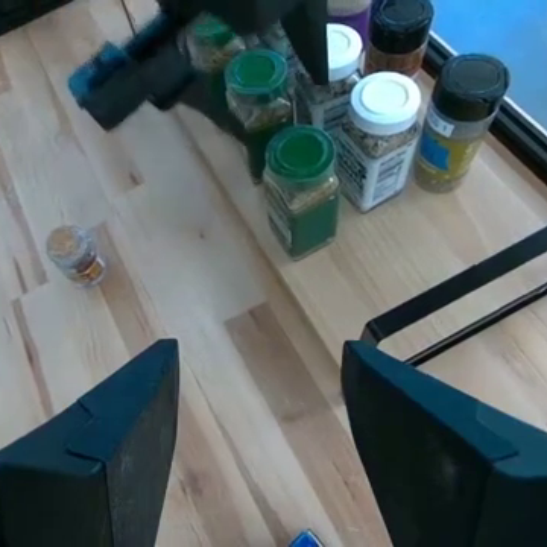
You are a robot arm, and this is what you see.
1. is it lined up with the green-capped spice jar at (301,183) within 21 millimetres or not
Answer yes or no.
no
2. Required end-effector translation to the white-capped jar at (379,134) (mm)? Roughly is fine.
right 96 millimetres, up 29 millimetres, forward 241 millimetres
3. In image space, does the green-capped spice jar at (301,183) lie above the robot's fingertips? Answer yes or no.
yes
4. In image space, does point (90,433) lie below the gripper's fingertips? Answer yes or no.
yes
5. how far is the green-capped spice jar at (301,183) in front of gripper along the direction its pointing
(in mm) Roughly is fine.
about 217 millimetres
